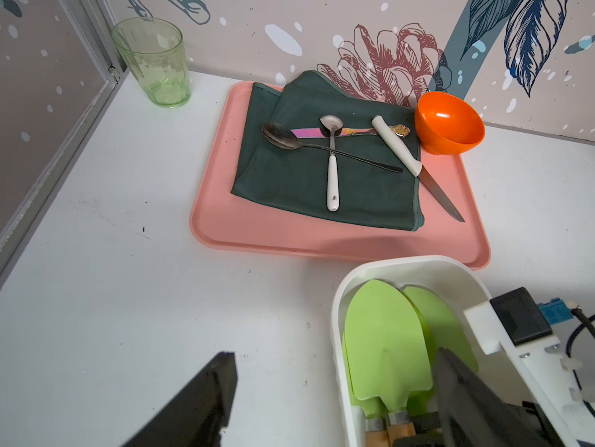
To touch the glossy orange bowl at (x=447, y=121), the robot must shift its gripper 7.5 inches right, 1.3 inches up and 15.2 inches forward.
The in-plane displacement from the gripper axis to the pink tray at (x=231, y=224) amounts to 4.7 inches left and 1.9 inches down.
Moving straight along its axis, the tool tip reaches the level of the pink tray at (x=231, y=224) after 7.7 inches.
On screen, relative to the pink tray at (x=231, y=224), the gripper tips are lower.
